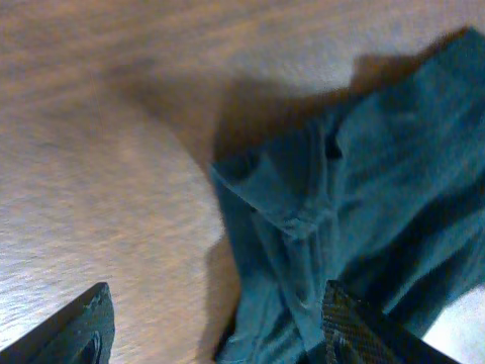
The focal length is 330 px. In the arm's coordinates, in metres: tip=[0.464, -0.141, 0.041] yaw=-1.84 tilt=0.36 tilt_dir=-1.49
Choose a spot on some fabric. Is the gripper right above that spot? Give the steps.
Fabric: at (366, 202)
Spot straight below the gripper: (178, 223)
Gap right in the picture ≈ 0.084 m
Gap up in the picture ≈ 0.005 m
Picture right, in the arm's axes = (cos(yaw), sin(yaw)) = (cos(-1.84), sin(-1.84)) = (-0.266, -0.964)
Picture up, in the arm's axes = (-sin(yaw), cos(yaw)) = (0.964, -0.266)
Move = gap right × picture right + gap up × picture up = 0.084 × (-0.266, -0.964) + 0.005 × (0.964, -0.266) = (-0.018, -0.082) m
Goal = tip + move = (0.464, -0.141) + (-0.018, -0.082) = (0.446, -0.223) m
Length of the move = √((-0.018)² + (-0.082)²) = 0.084 m
Lined up (within 0.02 m)? 0.084 ≥ 0.02, so no
